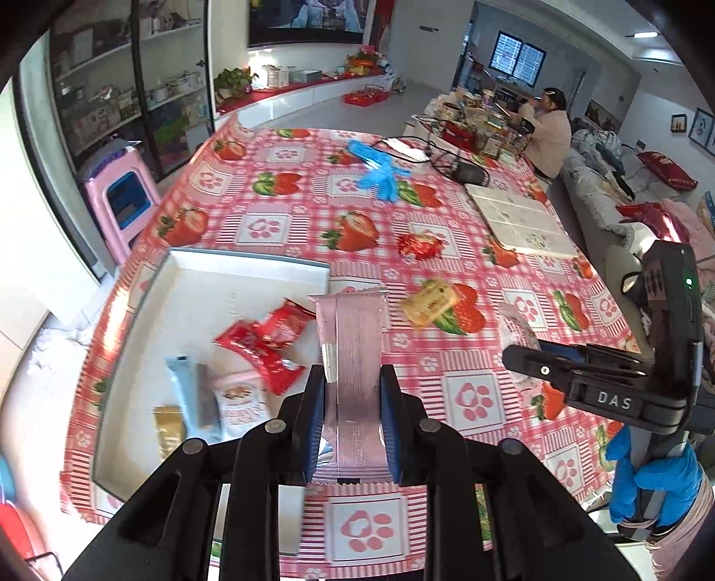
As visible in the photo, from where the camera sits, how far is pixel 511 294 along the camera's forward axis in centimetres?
35.2

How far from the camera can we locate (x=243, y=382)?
23.3 centimetres

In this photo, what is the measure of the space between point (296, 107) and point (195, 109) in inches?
38.88

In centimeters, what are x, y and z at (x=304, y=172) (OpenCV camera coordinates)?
(-8.6, -24.3, 45.4)

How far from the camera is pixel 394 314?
31.0cm

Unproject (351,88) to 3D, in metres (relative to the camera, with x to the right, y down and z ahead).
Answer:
(-0.007, -2.339, 2.284)

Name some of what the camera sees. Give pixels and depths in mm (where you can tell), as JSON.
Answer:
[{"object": "white tray", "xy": [250, 268], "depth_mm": 302}, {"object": "pink wafer pack", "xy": [355, 358], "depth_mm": 115}, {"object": "bench", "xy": [125, 195]}]

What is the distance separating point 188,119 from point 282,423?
5.958ft

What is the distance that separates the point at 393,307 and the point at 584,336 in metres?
0.342

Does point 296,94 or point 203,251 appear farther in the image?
point 296,94

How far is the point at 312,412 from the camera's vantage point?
8.5 cm

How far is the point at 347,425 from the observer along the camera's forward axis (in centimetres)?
10.9

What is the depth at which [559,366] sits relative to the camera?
12.9cm

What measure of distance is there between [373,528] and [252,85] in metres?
2.511

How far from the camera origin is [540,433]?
0.244 m

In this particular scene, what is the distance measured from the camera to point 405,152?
531 mm

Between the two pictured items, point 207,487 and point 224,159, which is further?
point 224,159

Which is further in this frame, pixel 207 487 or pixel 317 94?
pixel 317 94
